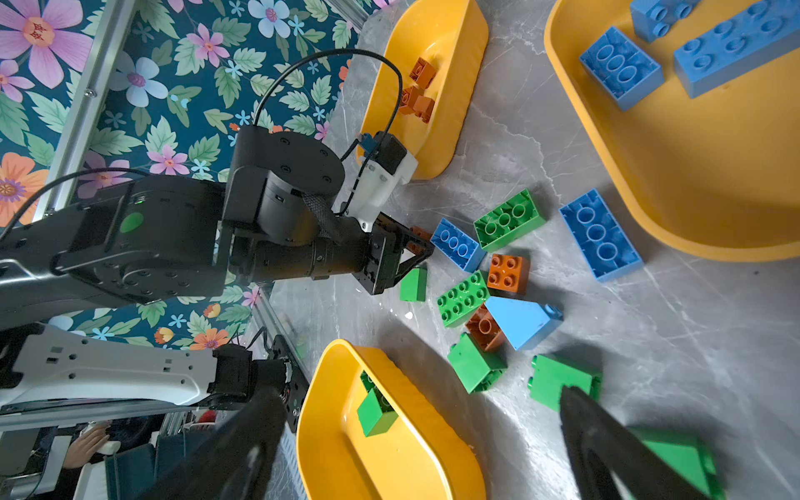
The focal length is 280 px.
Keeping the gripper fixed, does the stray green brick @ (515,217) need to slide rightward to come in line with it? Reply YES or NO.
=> NO
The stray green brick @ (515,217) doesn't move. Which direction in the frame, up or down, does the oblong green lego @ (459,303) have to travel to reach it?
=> up
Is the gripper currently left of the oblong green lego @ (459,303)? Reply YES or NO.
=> YES
